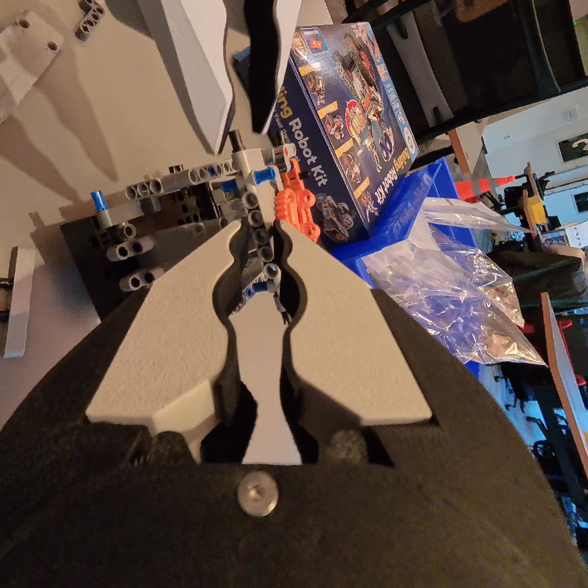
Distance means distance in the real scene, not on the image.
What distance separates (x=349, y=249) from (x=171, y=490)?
1.130 feet

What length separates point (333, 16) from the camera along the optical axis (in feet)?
8.07

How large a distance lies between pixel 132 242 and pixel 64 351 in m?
0.08

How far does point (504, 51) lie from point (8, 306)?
53.75 inches

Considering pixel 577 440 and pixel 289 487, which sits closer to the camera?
pixel 289 487

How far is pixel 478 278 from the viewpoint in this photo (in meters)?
0.45

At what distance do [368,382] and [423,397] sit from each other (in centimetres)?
1.0

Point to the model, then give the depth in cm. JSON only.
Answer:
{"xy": [184, 200], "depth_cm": 16.5}

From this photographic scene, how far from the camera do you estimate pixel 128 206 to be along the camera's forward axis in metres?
0.16

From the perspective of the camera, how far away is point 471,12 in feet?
3.21

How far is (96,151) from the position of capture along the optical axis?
20.4 cm

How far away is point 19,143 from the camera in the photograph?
17.0cm

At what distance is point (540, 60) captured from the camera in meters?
0.96

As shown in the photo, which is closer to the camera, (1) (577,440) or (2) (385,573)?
(2) (385,573)

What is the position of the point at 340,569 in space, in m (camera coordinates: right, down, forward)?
(0.005, 0.033, 0.048)

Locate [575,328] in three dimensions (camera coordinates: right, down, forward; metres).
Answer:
(1.961, 0.202, 2.689)

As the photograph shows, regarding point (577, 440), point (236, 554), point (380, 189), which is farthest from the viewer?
point (577, 440)

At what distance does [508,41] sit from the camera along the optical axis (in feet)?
3.25
